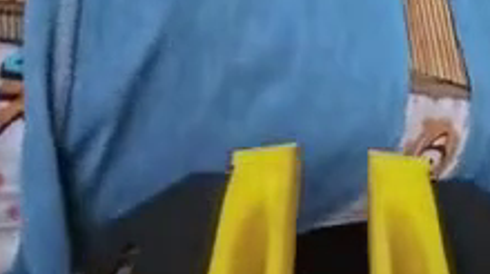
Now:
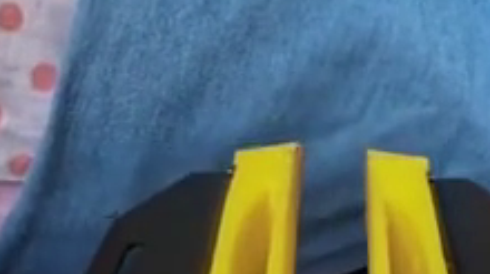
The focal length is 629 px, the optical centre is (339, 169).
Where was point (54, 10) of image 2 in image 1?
out of view
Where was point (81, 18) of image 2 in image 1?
out of view
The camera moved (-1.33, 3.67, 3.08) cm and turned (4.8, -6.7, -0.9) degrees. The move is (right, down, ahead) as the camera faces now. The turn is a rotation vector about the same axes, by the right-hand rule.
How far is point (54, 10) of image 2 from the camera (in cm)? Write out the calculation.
Match in image 1: out of view, so can't triangulate
Estimated depth ≈ 18.9 cm
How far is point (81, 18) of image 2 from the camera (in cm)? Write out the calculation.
Match in image 1: out of view, so can't triangulate
Estimated depth ≈ 18.4 cm
